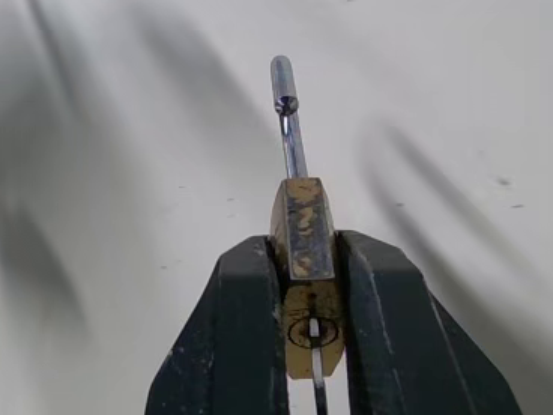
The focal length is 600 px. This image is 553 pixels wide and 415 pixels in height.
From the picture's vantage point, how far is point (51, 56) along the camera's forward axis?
0.21 metres

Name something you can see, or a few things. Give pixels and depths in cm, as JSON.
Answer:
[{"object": "brass padlock", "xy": [301, 274], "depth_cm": 8.6}]

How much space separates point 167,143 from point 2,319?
2.89 inches

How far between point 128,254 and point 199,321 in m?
0.09

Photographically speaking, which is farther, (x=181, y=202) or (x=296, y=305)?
(x=181, y=202)

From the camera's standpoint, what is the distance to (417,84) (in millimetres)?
134

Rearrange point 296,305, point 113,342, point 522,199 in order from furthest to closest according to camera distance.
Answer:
point 113,342
point 522,199
point 296,305

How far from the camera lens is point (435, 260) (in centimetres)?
12.0

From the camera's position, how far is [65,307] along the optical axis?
16.2 cm

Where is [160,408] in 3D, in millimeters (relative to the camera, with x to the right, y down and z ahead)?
(-12, 21, 63)

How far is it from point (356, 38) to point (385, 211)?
4.6 cm

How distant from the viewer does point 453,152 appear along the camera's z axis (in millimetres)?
125

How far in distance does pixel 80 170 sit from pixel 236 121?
56 millimetres

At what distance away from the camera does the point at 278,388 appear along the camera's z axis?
0.07 metres

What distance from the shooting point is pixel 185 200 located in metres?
0.15

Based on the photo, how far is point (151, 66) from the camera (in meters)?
0.18

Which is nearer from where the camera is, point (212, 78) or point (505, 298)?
point (505, 298)

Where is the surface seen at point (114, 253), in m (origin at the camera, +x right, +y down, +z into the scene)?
(-0.044, 0.012, 0.160)
